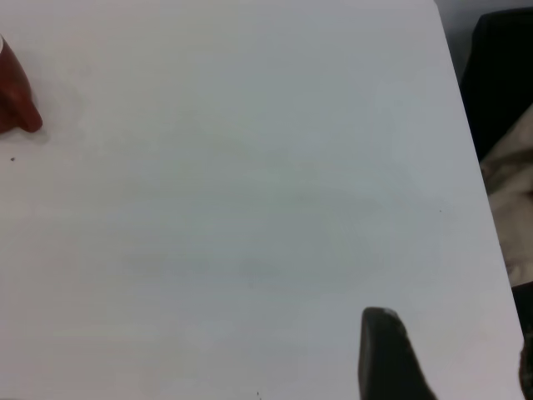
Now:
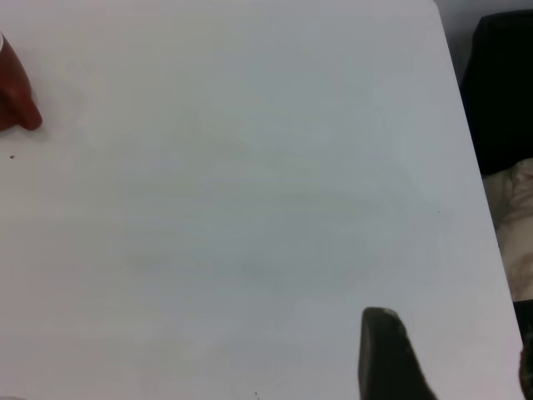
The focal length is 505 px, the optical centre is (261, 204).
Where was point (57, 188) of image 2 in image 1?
[58, 190]
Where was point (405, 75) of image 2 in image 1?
[406, 75]
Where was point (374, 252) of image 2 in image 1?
[375, 253]
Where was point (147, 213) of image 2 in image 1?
[148, 215]
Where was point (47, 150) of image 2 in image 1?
[48, 152]
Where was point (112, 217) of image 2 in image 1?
[112, 218]
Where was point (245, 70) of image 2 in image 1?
[245, 71]
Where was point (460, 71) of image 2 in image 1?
[460, 70]
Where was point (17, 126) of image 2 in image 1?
[17, 128]
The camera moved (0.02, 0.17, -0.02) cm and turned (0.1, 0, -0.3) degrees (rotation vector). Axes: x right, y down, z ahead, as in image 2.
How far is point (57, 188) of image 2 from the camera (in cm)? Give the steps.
Match in image 1: (58, 190)
Lens distortion: small
Corrected for the turn = (58, 190) rotated by (-0.1, 0, 0.3) degrees = (58, 190)
Parallax in y = 190 − 188 = 2 px, too small to triangulate
Estimated depth ≈ 52.0 cm
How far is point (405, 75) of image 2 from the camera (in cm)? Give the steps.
Match in image 1: (406, 75)
Lens distortion: small
Corrected for the turn = (406, 75) rotated by (-0.1, 0, 0.3) degrees = (407, 77)
Parallax in x = 407 − 405 = 2 px, too small to triangulate
Estimated depth ≈ 64.0 cm
